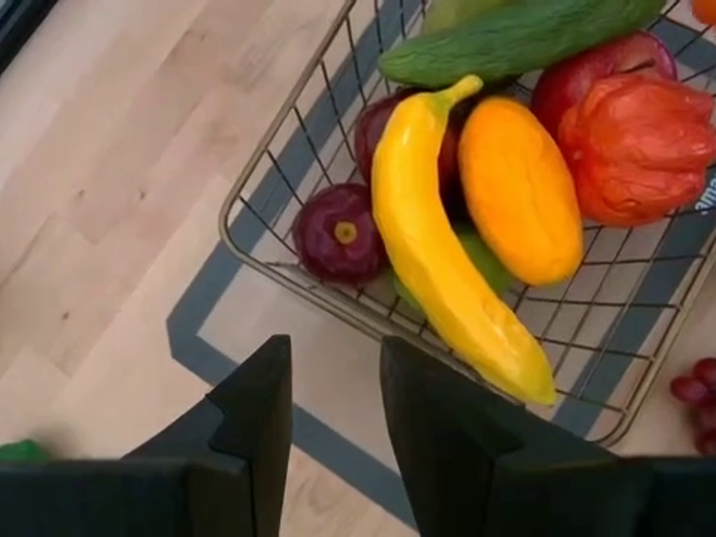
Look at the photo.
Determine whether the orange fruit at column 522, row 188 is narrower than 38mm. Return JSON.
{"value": false}
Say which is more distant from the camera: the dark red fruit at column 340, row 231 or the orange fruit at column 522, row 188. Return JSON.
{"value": "dark red fruit"}
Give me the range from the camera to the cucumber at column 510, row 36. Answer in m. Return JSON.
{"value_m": 0.27}
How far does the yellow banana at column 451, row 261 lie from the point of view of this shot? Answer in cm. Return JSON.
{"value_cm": 25}
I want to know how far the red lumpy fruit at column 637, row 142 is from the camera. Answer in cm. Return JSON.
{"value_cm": 23}
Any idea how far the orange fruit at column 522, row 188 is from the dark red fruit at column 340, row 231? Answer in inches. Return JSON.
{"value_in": 4}
